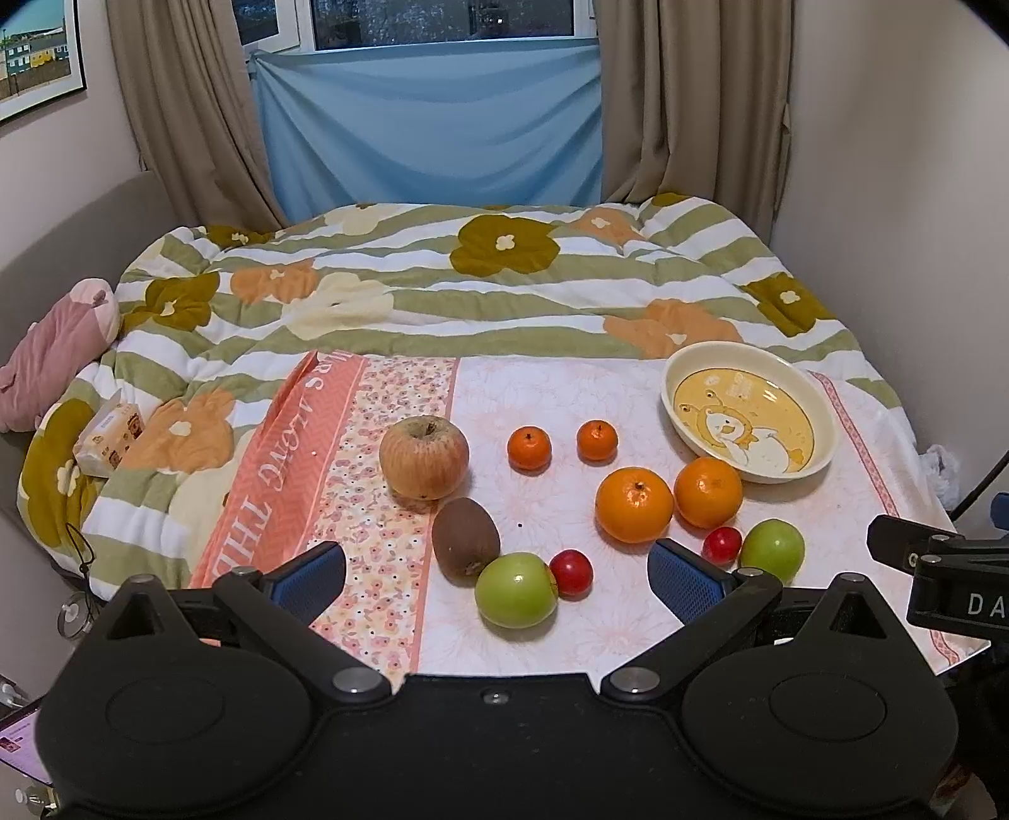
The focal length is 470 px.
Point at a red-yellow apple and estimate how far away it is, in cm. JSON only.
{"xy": [424, 458], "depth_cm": 35.0}
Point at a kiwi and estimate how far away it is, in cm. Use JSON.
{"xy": [465, 538], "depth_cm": 32.9}
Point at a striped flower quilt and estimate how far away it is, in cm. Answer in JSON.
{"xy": [473, 284], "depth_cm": 96.3}
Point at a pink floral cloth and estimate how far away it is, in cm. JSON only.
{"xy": [568, 392], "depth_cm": 47.9}
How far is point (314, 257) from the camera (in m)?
1.082
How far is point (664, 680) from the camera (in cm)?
6.1
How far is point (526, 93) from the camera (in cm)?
121.1
